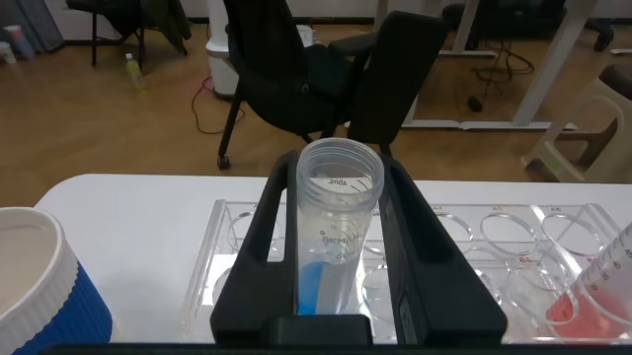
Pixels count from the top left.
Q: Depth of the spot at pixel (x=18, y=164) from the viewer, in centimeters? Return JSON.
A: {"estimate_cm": 141.3}
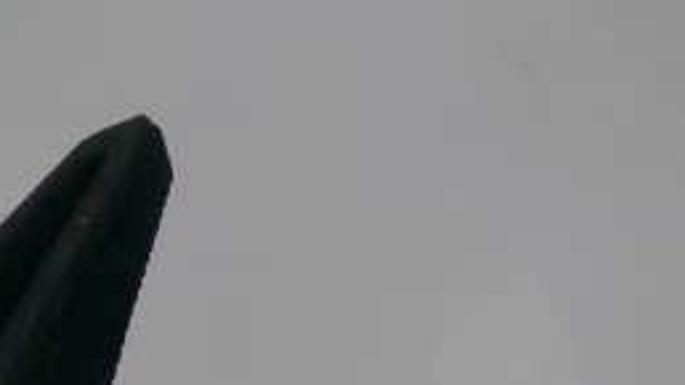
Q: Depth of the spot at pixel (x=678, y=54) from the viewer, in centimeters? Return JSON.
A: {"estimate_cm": 39.6}
